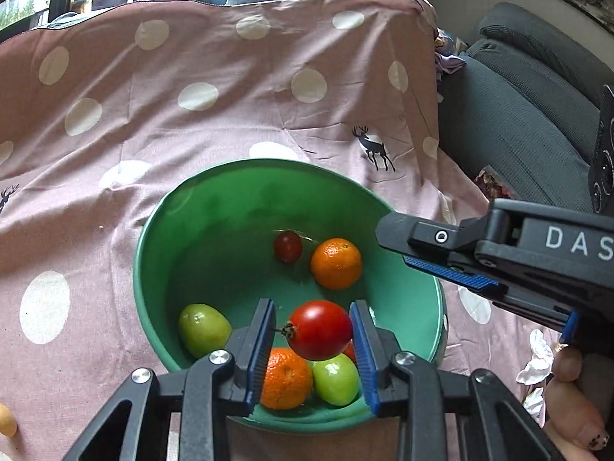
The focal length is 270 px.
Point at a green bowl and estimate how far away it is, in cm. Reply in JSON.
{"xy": [171, 234], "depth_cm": 17.0}
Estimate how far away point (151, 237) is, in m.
0.139
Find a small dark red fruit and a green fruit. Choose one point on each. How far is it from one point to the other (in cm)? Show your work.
Small dark red fruit: pixel (288, 246), depth ≈ 23.7 cm
Green fruit: pixel (335, 379), depth ≈ 15.8 cm
Difference in the image plane ≈ 9.4 cm
Depth difference = 23.7 − 15.8 = 7.9 cm
Total distance = √(difference in the image plane² + depth difference²) = √(9.4² + 7.9²) = 12.3 cm
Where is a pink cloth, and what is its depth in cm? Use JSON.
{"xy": [210, 138], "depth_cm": 33.5}
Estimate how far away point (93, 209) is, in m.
0.185
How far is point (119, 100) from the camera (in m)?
0.288
